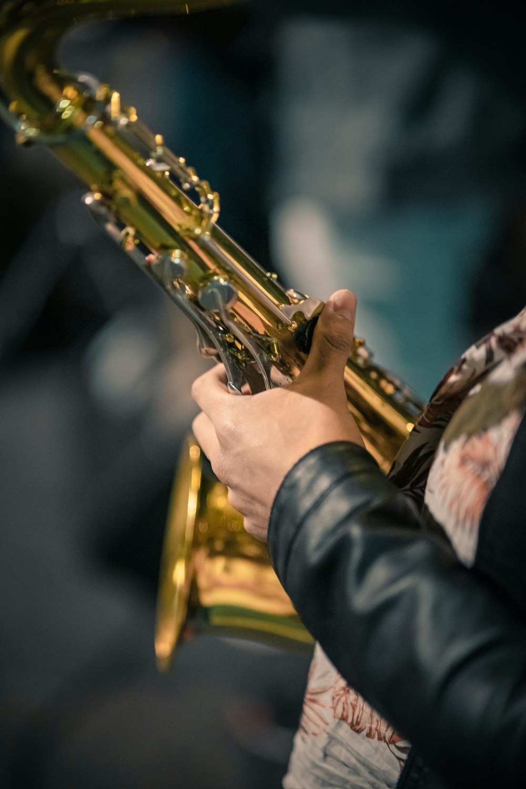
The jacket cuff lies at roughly 61 cm from the camera.
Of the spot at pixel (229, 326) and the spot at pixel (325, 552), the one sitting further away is the spot at pixel (229, 326).
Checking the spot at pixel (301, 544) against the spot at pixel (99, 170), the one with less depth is the spot at pixel (301, 544).
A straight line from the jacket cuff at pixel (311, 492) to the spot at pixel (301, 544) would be 4 cm long.
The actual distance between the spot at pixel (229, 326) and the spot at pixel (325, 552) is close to 27 cm.
